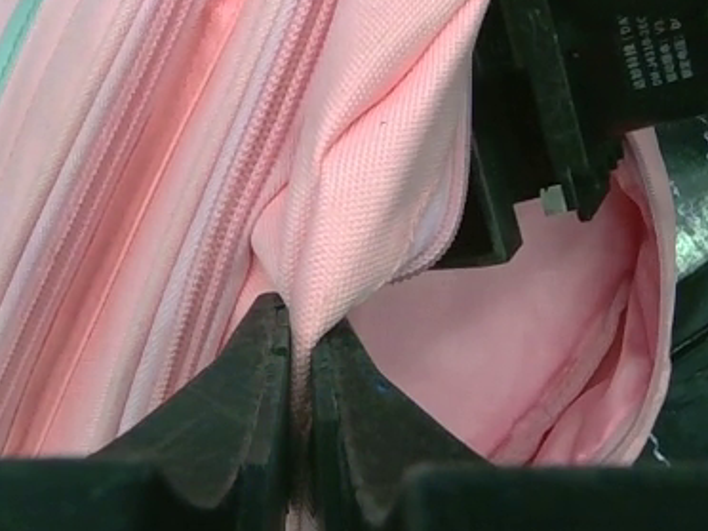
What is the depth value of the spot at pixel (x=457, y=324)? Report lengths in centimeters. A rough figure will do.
~35cm
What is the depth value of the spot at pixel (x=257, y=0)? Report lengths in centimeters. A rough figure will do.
~14cm
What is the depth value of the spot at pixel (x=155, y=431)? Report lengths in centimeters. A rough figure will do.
~9cm
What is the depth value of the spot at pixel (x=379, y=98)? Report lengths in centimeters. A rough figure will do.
~13cm
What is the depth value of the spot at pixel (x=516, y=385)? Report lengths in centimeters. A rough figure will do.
~36cm
